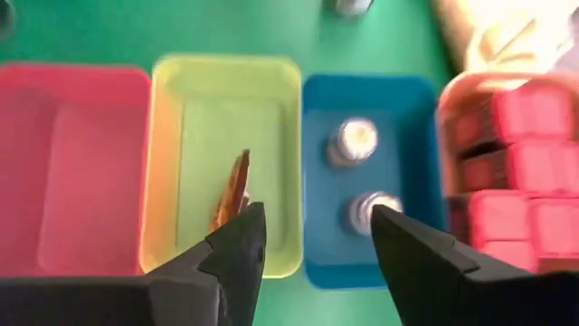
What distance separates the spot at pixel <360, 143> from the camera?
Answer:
Roughly 25.7 centimeters.
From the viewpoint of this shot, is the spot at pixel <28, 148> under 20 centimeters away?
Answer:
No.
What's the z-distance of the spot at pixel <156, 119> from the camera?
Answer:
Roughly 23.5 centimeters.
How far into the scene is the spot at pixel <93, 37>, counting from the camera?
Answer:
Roughly 31.0 centimeters.
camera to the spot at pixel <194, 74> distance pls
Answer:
Roughly 26.8 centimeters.
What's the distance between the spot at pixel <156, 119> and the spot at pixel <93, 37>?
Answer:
Roughly 16.1 centimeters.
